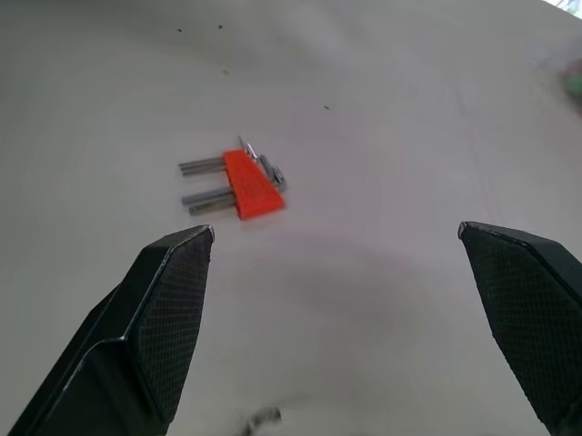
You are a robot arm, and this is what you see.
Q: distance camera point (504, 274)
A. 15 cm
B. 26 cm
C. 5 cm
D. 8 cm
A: D
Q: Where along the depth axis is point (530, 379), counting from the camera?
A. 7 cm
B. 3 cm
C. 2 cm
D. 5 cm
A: A
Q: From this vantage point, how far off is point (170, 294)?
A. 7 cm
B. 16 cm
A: A
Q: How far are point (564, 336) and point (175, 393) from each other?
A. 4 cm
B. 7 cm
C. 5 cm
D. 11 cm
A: B
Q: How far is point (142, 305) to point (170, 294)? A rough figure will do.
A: 1 cm
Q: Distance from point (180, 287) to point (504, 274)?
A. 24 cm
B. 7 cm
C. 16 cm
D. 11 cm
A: B
